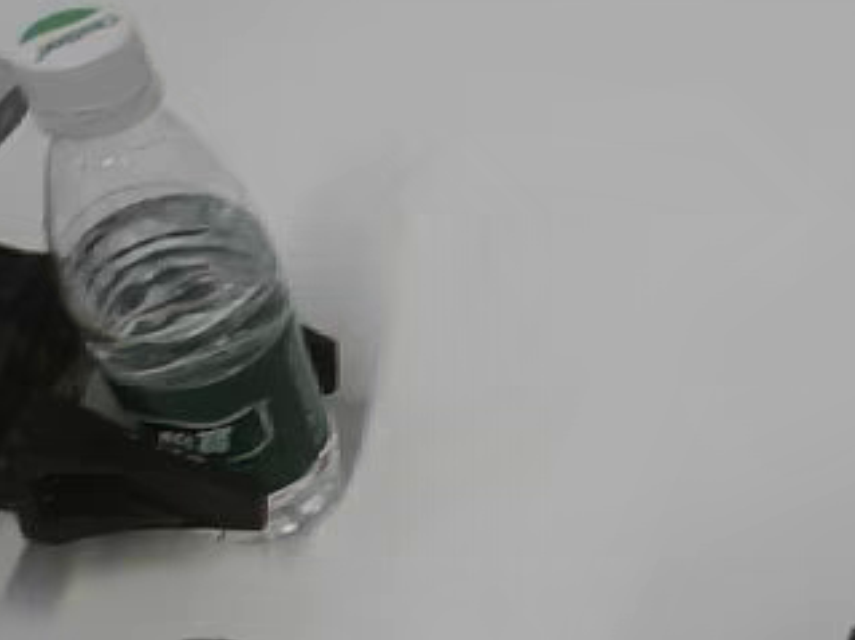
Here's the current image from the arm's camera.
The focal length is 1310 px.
If the picture loses rows of pixels from its bottom, does the white cap @ x=84, y=70 outlast the bottle @ x=167, y=261?
Answer: yes
Which would you need a bigger bag to carry, the white cap @ x=84, y=70 or the bottle @ x=167, y=261?
Answer: the bottle
Does a leftward nudge carry the white cap @ x=84, y=70 toward the centre or away from the centre of the image?
Answer: away from the centre
Would the gripper need to open less wide for the bottle @ x=167, y=261 than for the white cap @ x=84, y=70?
Answer: no
